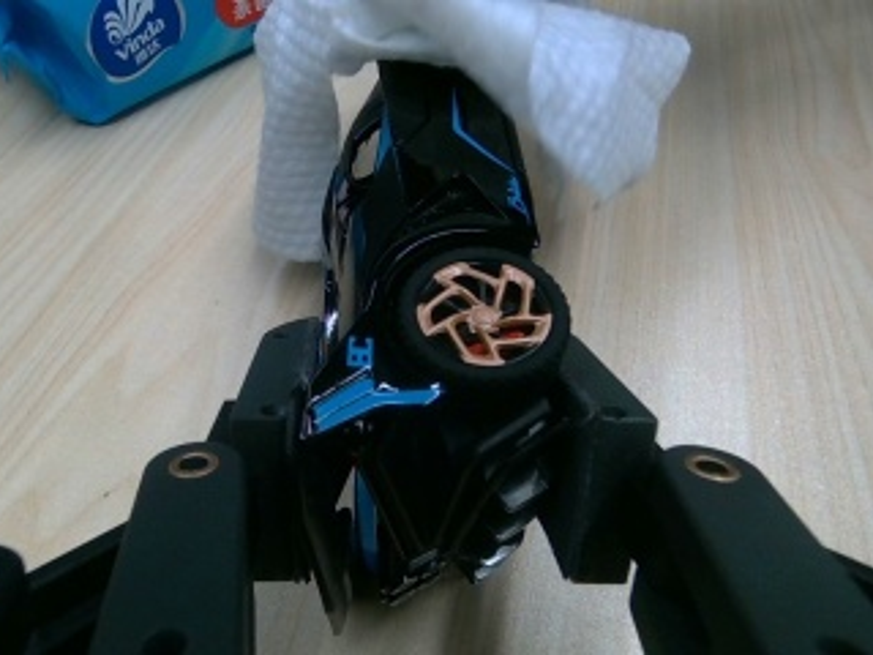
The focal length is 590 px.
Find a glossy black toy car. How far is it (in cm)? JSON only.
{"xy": [446, 317], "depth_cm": 7.3}
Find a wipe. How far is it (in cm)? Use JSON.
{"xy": [107, 50], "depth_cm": 20.0}
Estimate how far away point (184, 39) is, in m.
0.215
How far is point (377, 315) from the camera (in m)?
0.079
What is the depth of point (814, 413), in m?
0.131
